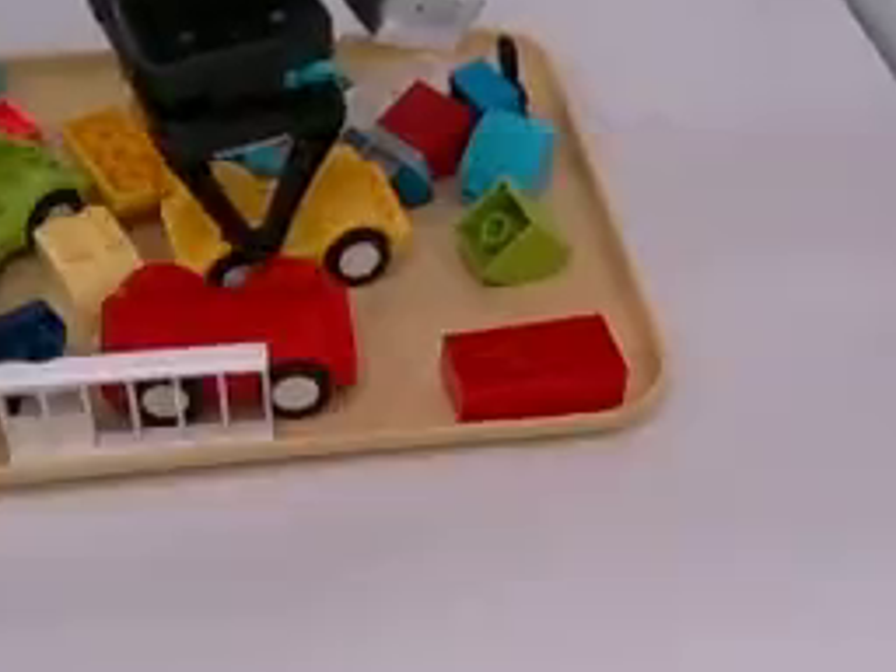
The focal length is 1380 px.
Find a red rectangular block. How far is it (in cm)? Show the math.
Pixel: (558, 365)
Endpoints: (447, 382), (621, 360)
Size in the image = sqrt((621 - 447)**2 + (382 - 360)**2) = 175 px
Physical size ~ 6.6 cm
Depth = focal length * physical size / size in the image = 1380 * 6.6 / 175 = 52.0 cm
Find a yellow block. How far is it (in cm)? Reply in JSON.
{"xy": [131, 173], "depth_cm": 58.2}
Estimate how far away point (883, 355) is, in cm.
56.0
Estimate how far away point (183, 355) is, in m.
0.483
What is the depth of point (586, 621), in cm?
46.8
